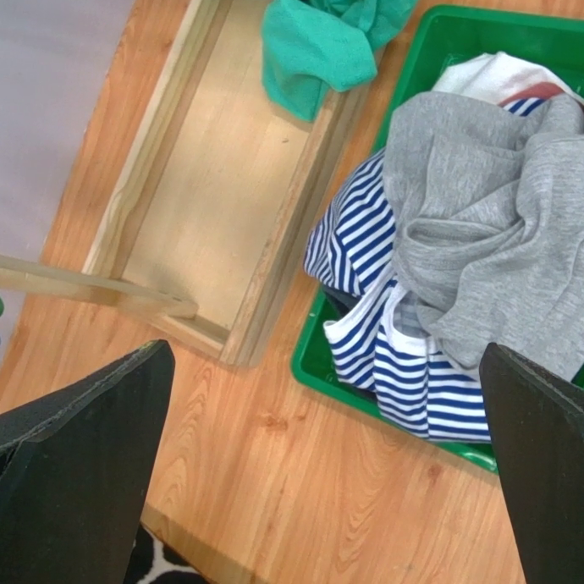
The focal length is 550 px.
(1) If the grey garment at column 522, row 191 were pushed sideways toward the image's nearest edge, would it go left or right?
A) left
B) right
Solution: B) right
(2) In standard image coordinates, is the x value of the grey garment at column 522, row 191 greater than half the image width?
A) yes
B) no
Solution: A) yes
